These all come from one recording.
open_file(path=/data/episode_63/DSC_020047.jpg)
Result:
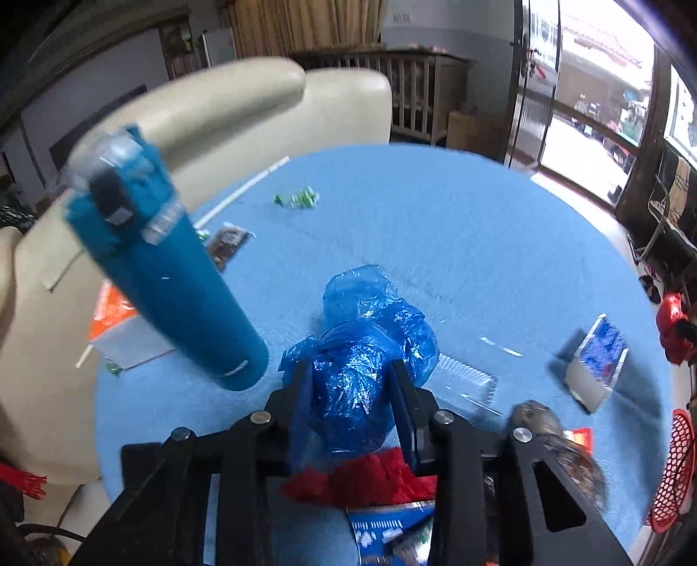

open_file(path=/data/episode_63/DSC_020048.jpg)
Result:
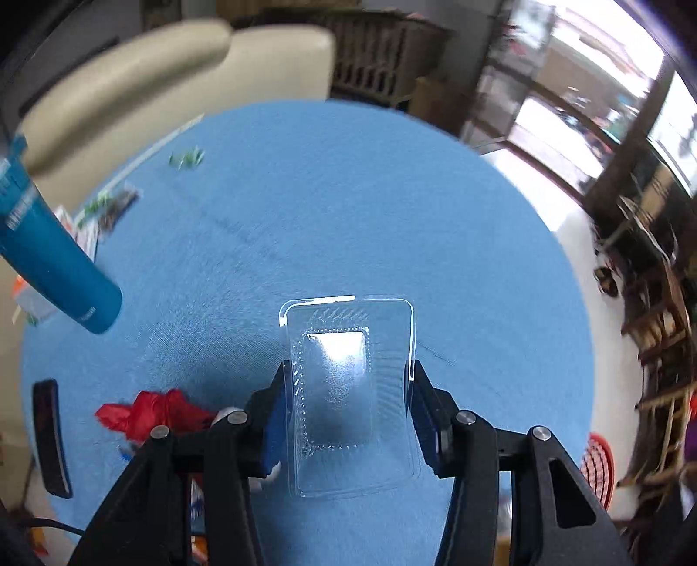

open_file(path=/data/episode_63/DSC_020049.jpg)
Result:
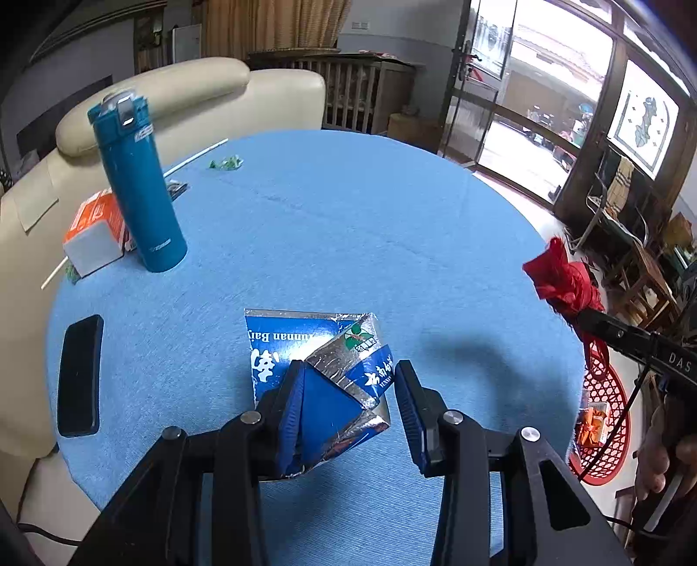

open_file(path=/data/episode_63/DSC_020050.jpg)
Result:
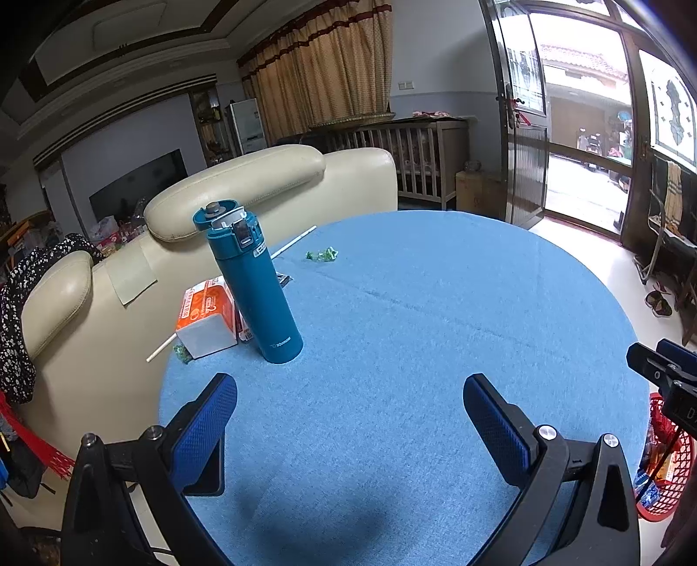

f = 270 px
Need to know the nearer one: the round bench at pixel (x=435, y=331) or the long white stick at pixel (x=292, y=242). round bench
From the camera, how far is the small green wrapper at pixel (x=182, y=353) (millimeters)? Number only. 407
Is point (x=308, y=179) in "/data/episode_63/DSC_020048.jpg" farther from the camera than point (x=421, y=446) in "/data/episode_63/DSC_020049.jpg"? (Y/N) Y.
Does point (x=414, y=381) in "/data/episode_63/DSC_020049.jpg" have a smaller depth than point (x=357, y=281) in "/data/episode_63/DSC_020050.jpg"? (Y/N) Y.
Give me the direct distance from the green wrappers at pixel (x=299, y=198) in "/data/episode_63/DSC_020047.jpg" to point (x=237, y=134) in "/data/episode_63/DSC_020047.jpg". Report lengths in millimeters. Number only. 250
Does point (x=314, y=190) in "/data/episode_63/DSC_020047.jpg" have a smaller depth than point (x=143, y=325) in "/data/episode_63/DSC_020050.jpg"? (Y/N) Y.
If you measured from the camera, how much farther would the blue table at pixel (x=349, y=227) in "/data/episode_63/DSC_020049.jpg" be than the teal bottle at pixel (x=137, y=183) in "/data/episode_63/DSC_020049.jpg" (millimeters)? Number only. 162
